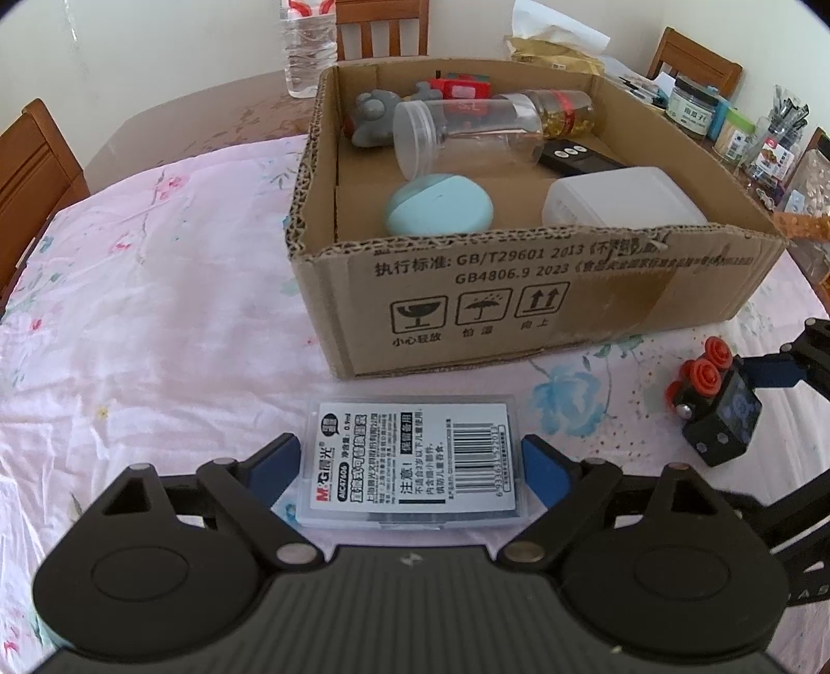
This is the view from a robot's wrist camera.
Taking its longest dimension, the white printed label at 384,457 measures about 3.0 inches.
